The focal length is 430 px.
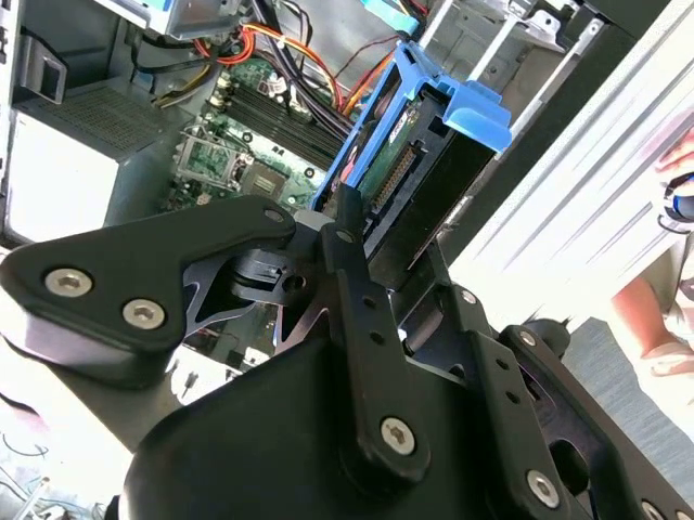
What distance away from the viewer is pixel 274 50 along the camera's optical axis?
338 millimetres

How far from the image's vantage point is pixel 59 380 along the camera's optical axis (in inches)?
2.50

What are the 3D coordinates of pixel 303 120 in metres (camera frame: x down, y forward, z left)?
(-0.136, 0.427, 0.042)

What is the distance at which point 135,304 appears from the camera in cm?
6.9

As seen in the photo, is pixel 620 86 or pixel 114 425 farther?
pixel 620 86

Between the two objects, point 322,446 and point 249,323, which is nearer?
point 322,446

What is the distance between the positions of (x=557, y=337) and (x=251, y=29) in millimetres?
503

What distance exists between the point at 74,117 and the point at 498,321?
51.0 centimetres

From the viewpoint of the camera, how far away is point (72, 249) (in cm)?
7.2

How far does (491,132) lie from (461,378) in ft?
0.209

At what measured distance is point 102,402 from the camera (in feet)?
0.211

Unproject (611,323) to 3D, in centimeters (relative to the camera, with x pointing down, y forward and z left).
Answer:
(11.2, 72.3, -45.2)

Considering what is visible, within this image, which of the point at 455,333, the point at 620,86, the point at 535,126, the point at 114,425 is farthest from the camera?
the point at 620,86

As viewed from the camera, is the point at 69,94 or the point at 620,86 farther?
the point at 620,86

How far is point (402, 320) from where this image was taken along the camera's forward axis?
13.6cm

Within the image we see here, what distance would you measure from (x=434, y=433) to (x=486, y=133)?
7.7 cm

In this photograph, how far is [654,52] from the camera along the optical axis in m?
0.391

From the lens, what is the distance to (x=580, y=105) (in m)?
0.259

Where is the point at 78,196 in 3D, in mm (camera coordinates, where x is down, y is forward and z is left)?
(-50, 346, 217)

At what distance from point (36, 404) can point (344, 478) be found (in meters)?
0.050

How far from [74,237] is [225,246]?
2.8 cm

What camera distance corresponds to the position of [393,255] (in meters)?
0.138

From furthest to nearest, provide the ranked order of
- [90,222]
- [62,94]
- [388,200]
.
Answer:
[90,222] → [62,94] → [388,200]
